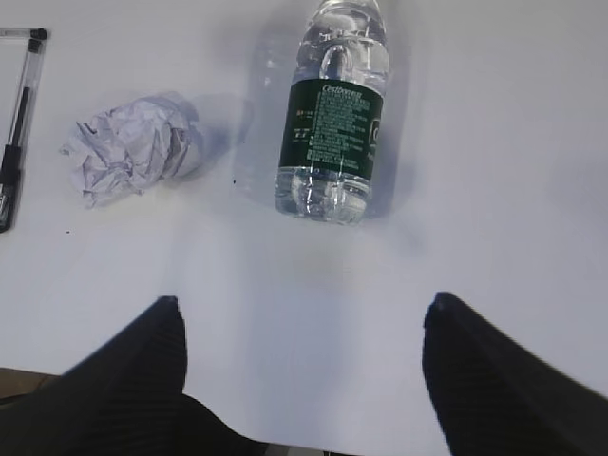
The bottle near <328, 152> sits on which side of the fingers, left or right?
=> Right, no doubt.
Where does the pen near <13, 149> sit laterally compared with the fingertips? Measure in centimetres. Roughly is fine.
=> Should be 21 centimetres left.
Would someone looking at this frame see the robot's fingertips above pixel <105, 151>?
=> No.
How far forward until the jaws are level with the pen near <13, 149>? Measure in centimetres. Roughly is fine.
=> 24 centimetres in the pointing direction.
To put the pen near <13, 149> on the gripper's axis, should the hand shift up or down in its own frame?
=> It's down.
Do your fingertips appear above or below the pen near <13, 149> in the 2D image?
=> The fingertips appear below the pen near <13, 149> in the 2D image.
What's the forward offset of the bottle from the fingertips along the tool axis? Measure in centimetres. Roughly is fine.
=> About 16 centimetres along the axis.
